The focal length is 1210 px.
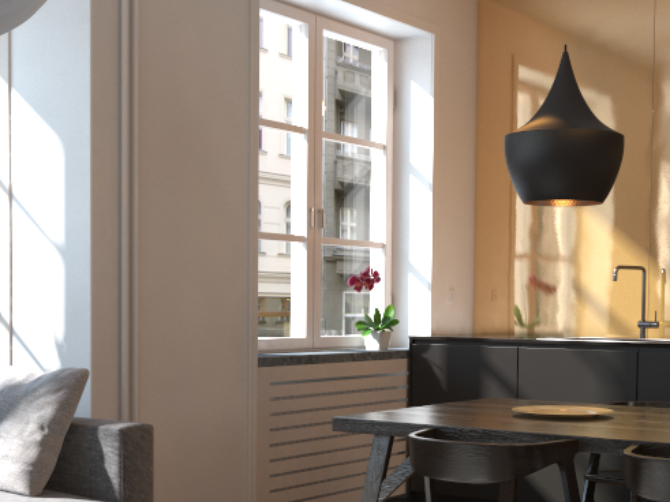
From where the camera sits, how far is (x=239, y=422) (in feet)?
17.2

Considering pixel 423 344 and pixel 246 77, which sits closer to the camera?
pixel 246 77

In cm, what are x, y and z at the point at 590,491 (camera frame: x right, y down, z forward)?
(100, 95, 464)

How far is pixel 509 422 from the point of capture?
12.6 ft

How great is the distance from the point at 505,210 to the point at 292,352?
1654 mm

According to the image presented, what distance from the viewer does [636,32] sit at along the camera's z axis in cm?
635

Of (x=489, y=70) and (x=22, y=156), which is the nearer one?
(x=22, y=156)

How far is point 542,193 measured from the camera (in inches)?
159

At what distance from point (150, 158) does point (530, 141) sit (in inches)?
63.1

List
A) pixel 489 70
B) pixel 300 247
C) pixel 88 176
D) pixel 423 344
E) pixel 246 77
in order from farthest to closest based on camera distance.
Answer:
1. pixel 300 247
2. pixel 489 70
3. pixel 423 344
4. pixel 246 77
5. pixel 88 176

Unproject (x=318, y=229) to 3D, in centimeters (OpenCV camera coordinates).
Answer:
(-8, -10, 610)

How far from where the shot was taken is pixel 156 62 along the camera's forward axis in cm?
489

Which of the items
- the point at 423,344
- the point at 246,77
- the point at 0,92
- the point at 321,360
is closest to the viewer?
the point at 0,92

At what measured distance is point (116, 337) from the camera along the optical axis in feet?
15.4

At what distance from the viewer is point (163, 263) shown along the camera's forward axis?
489 cm

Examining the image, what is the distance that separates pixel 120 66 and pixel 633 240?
9.57 ft

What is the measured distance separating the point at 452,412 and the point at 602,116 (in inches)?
110

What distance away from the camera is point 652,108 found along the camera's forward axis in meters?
6.30

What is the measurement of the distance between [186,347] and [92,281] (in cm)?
56

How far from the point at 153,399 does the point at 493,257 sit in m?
2.61

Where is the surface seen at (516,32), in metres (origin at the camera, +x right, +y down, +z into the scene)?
(1.01, -1.21, 6.78)

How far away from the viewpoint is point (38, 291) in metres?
4.76
